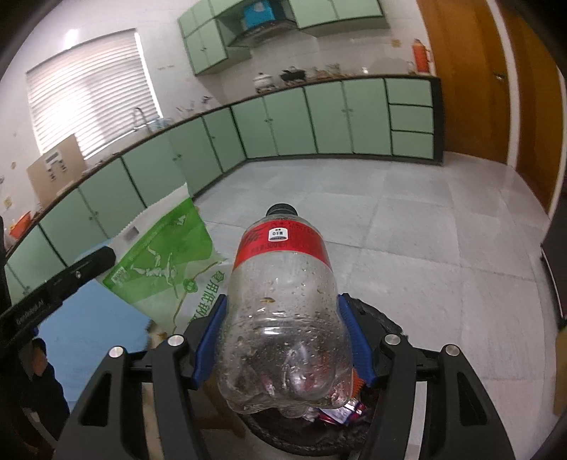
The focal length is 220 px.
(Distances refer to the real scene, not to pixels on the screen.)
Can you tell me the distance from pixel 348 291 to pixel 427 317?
333 millimetres

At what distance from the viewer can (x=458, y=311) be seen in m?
0.585

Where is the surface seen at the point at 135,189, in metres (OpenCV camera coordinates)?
(-1.234, -0.441, 1.464)

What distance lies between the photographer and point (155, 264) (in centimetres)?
16.8

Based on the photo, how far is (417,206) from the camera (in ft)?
3.638

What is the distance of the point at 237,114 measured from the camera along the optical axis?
2140 mm

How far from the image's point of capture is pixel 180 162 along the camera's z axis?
1.772 metres

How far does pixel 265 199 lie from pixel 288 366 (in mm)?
1577

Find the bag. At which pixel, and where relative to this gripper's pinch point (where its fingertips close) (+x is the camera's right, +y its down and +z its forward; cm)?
(166, 262), offset (-10.9, -1.8, 4.9)

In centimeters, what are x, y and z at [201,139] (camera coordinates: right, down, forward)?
(-83.7, -103.4, 191.2)

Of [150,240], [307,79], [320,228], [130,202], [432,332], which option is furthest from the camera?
[307,79]

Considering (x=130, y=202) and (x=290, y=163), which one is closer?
(x=130, y=202)

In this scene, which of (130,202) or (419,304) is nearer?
(419,304)

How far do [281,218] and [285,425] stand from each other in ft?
1.428

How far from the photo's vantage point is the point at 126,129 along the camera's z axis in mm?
1598

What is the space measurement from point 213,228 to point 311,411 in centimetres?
130.7

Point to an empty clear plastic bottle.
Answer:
(283, 318)

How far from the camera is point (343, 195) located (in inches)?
54.55

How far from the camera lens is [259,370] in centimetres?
6.9
